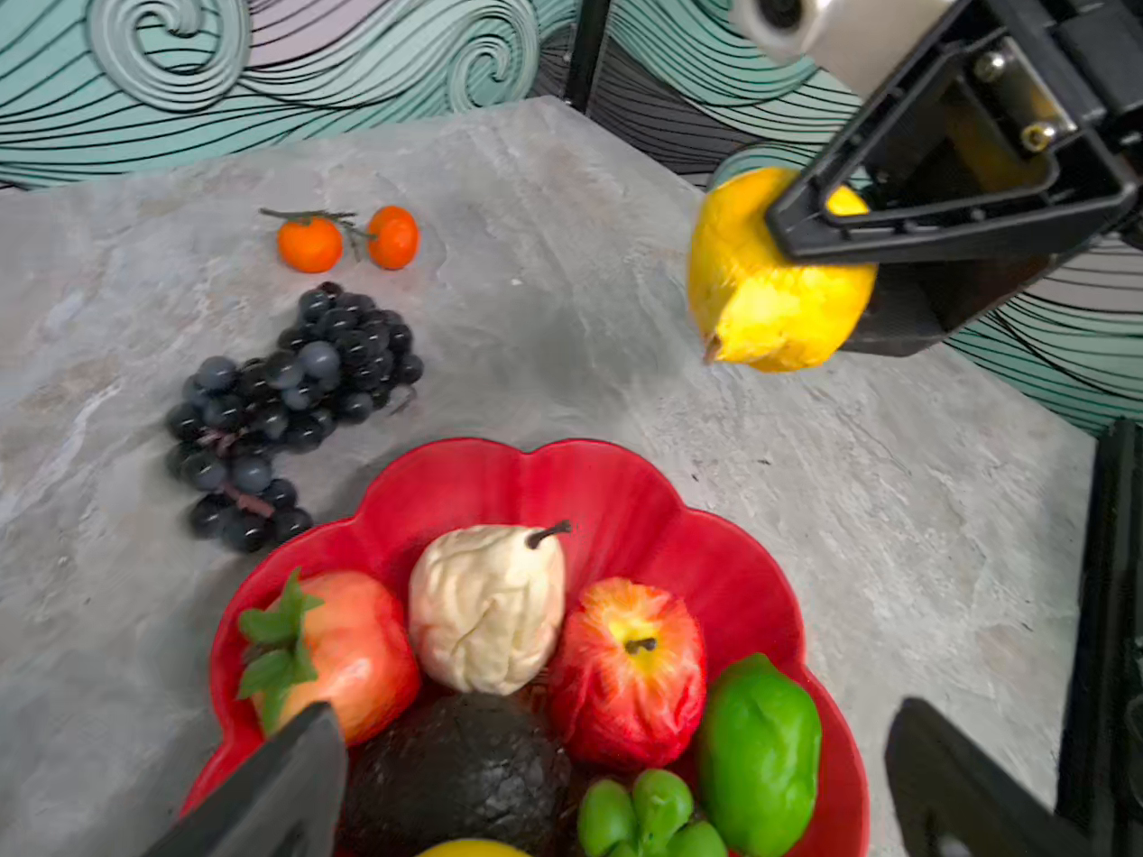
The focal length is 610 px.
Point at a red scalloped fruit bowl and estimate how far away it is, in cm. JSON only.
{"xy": [461, 483], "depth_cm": 31.0}
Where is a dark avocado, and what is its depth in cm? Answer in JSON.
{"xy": [467, 772], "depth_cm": 20.9}
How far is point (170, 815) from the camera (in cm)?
22.5
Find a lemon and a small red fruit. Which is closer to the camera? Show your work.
Lemon: at (774, 309), depth ≈ 15.3 cm
Small red fruit: at (630, 659), depth ≈ 24.0 cm
Depths: 15.3 < 24.0
Closer to the camera: lemon
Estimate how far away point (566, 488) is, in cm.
32.7
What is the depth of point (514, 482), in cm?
31.6
